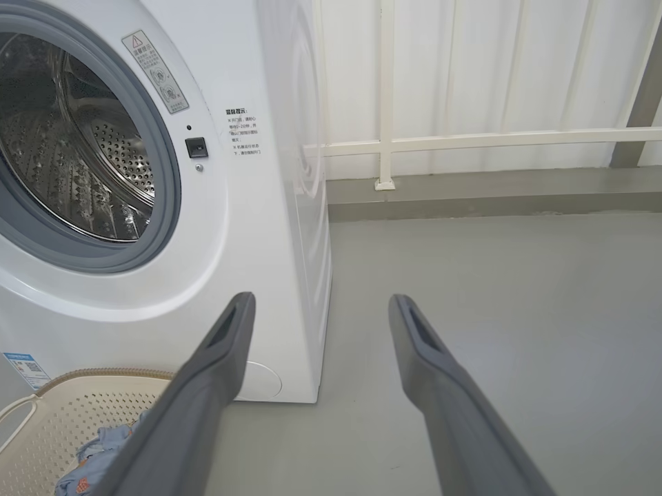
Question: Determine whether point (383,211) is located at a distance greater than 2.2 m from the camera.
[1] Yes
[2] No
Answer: [2] No

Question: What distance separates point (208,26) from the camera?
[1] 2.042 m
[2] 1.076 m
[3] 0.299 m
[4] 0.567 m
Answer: [3] 0.299 m

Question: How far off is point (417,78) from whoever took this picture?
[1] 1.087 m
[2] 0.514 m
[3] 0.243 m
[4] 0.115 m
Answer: [1] 1.087 m

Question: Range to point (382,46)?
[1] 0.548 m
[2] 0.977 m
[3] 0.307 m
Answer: [2] 0.977 m

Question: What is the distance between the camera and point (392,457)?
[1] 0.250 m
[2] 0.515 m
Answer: [2] 0.515 m

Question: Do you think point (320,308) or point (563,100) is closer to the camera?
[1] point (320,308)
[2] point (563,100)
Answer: [1] point (320,308)

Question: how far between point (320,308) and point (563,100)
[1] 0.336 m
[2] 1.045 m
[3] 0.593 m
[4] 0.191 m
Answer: [2] 1.045 m

